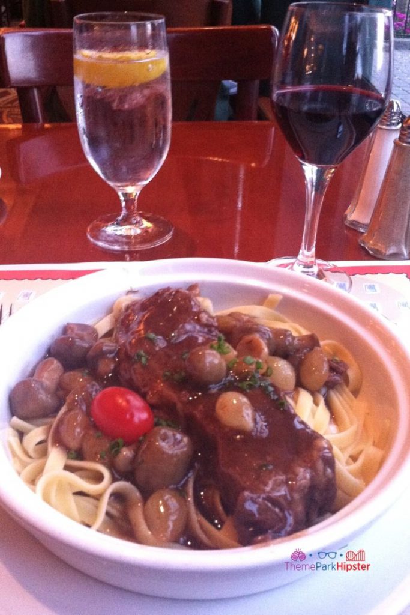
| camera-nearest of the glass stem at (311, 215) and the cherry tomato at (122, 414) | The cherry tomato. |
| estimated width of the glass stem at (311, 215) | 0.9 cm. |
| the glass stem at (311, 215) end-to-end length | 6.9 cm. |
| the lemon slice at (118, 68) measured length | 6.1 cm. |
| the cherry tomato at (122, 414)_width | 2.5 cm. |
